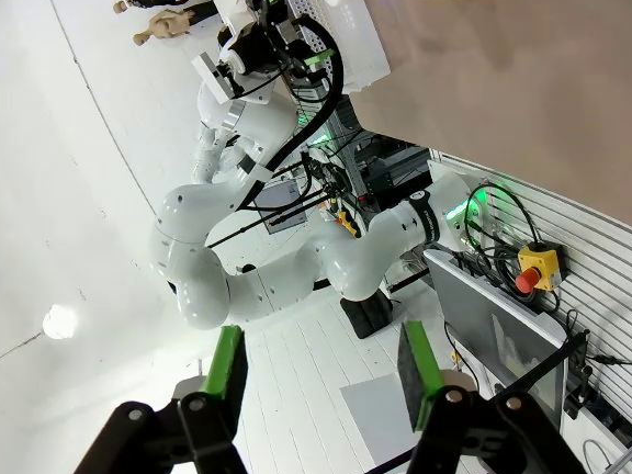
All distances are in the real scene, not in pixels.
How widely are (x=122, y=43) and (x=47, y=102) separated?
102.5 centimetres

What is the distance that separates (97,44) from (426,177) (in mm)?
3483

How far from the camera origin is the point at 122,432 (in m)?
0.086

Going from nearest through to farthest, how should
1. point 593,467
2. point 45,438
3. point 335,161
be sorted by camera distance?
point 593,467
point 335,161
point 45,438

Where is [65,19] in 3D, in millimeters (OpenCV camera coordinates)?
(-2598, -2274, 3104)

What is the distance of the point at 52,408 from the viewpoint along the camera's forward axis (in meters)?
3.583

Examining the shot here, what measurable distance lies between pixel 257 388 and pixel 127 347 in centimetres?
202.0

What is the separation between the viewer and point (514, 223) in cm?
78.4

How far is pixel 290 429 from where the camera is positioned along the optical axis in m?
2.668

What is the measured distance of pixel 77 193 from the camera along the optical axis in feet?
12.573

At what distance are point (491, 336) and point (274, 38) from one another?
905 mm

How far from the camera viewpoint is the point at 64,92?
11.151 feet

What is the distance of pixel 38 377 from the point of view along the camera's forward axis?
407.5cm

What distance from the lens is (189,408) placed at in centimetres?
9.8

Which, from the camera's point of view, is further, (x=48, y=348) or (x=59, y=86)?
(x=48, y=348)

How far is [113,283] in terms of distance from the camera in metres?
4.340

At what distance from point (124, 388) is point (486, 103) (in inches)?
165.46

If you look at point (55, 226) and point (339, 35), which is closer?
point (339, 35)

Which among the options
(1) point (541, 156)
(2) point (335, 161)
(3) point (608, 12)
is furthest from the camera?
(2) point (335, 161)

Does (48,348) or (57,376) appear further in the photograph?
(48,348)

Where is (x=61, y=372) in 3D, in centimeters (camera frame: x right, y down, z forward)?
(-320.9, 172.6, 411.4)

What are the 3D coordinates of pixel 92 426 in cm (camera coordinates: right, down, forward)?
(-223.6, 191.3, 324.1)

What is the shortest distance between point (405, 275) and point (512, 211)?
7.107 ft
